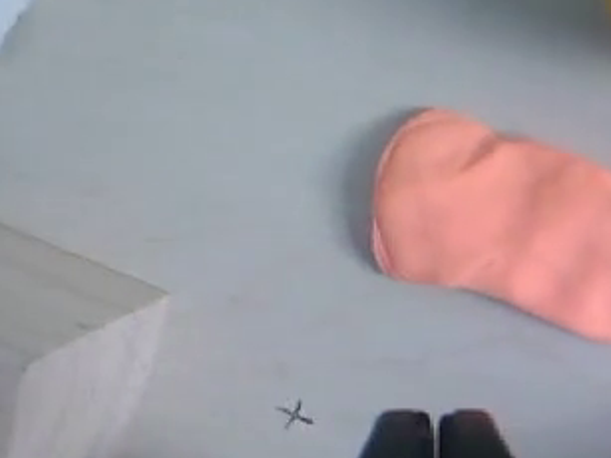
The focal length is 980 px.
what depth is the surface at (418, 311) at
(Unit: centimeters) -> Approximately 24.2 cm
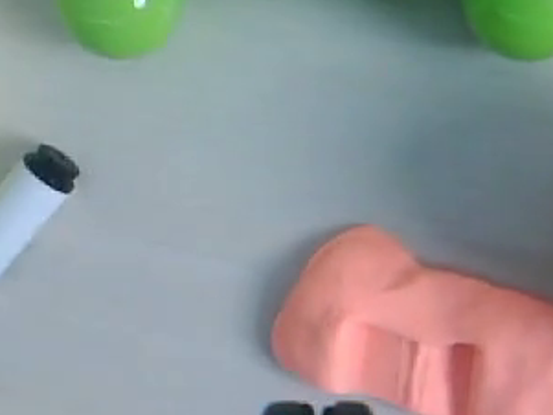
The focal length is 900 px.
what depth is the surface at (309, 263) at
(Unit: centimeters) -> Approximately 24.0 cm
